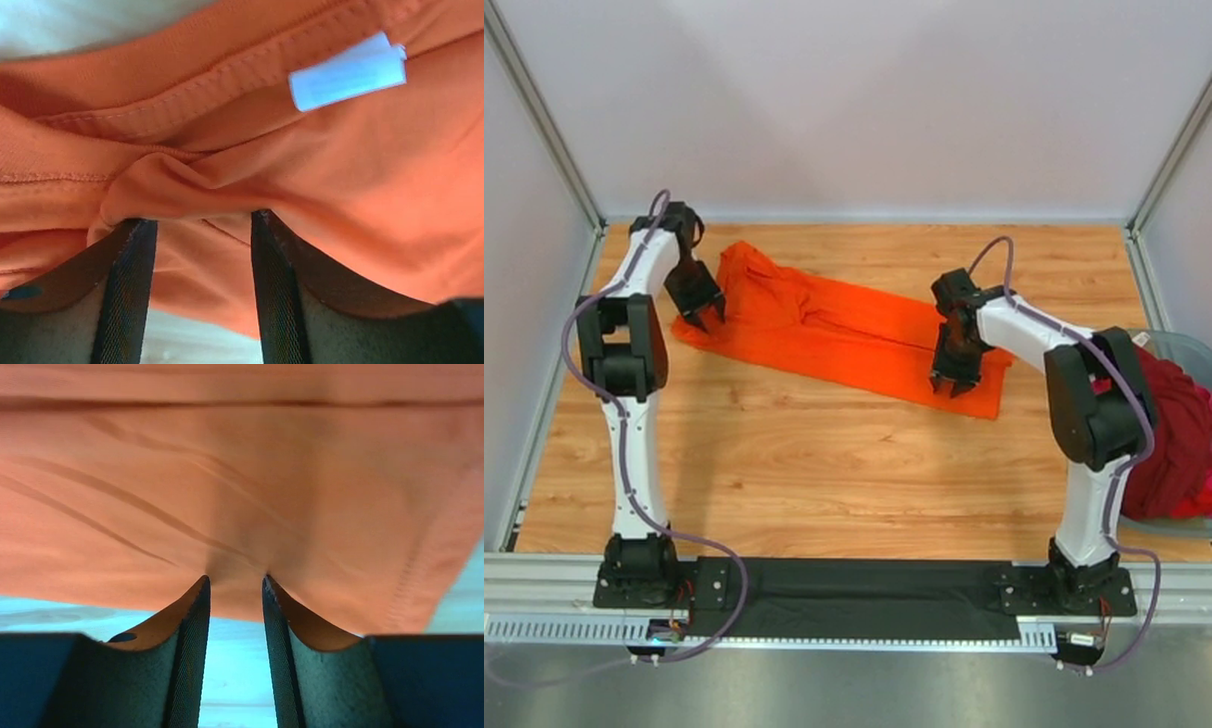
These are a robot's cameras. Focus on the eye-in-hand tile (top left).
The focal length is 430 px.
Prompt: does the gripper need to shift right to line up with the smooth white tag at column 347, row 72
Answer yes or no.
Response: yes

